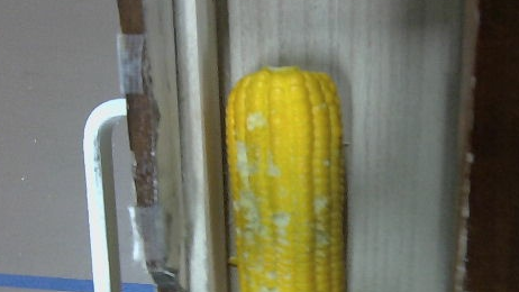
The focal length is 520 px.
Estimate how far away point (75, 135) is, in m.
0.375
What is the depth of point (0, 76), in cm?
36.9
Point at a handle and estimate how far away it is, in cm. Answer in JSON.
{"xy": [108, 113], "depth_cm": 22.3}
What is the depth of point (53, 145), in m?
0.376
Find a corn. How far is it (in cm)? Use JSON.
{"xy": [282, 110], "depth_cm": 21.5}
